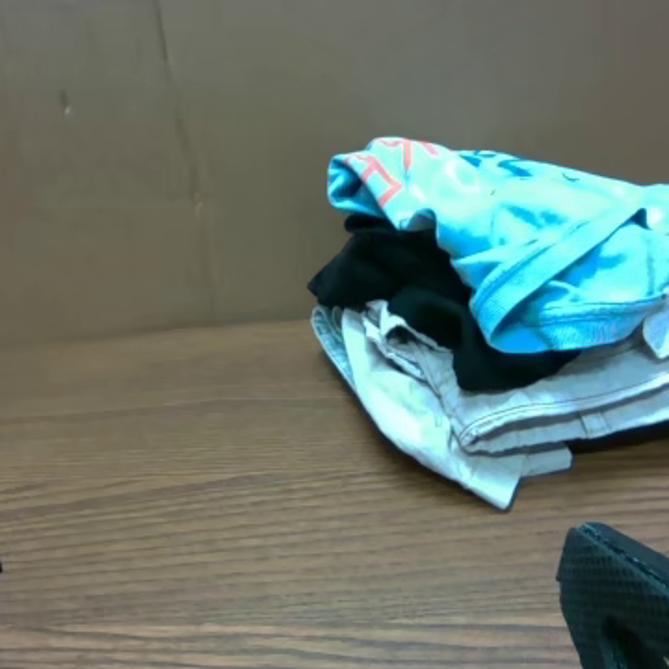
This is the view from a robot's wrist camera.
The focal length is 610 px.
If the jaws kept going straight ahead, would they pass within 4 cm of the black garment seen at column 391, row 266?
Nope.

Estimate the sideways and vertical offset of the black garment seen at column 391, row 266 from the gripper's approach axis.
80 mm to the right / 66 mm down.

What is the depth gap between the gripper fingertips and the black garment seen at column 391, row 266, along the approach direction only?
344 mm.

